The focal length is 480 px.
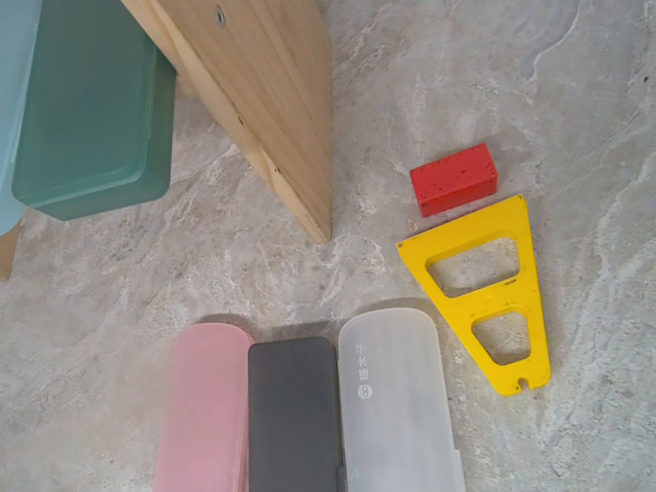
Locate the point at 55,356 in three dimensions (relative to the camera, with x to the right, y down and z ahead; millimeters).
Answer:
(-286, 108, 470)

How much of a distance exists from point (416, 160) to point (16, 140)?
30.1cm

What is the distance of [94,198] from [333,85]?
312 millimetres

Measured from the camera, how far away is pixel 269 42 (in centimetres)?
31.2

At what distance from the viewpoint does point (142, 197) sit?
20.7 cm

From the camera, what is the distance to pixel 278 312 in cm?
41.7

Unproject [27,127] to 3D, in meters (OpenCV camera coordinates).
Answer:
(-0.143, -0.052, 0.216)

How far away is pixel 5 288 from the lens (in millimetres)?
523

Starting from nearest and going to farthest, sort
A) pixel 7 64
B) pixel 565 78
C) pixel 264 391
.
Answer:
pixel 7 64, pixel 264 391, pixel 565 78

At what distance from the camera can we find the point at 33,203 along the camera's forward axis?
207 millimetres

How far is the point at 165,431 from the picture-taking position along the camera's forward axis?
1.305 ft

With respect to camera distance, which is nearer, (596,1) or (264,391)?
(264,391)

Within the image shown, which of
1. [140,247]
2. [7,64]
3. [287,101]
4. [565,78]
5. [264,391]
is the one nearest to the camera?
[7,64]

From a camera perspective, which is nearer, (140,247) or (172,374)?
(172,374)

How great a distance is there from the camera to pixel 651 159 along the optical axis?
37.0cm

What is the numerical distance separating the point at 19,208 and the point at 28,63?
0.074 meters

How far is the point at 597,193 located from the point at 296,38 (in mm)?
247

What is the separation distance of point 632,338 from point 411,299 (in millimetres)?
145

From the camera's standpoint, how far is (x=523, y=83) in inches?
16.43

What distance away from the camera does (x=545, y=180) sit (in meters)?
0.386

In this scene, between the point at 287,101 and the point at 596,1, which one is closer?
the point at 287,101

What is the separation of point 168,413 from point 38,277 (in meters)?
0.243

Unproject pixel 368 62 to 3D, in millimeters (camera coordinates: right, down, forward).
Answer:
(35, -161, 470)
